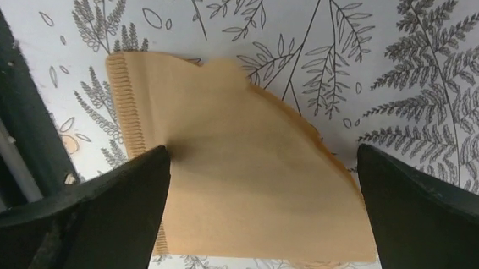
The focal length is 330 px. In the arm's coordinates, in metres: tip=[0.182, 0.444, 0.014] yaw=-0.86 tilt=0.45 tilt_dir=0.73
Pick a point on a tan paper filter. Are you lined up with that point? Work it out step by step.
Tan paper filter: pixel (258, 190)
Going straight down, the gripper lands at: (262, 153)
Gap right in the picture ≈ -0.001 m
Gap up in the picture ≈ -0.021 m
Picture right, in the arm's axes = (cos(yaw), sin(yaw)) = (cos(-0.86), sin(-0.86)) = (0.652, -0.758)
Picture up, in the arm's axes = (-sin(yaw), cos(yaw)) = (0.758, 0.652)
Move = gap right * picture right + gap up * picture up = -0.001 * (0.652, -0.758) + (-0.021) * (0.758, 0.652) = (-0.017, -0.013) m
New position = tip + move = (0.182, 0.444) + (-0.017, -0.013) = (0.165, 0.431) m
Distance to move = sqrt((-0.017)^2 + (-0.013)^2) = 0.021 m
Lined up (within 0.02 m)? 0.021 >= 0.02, so no
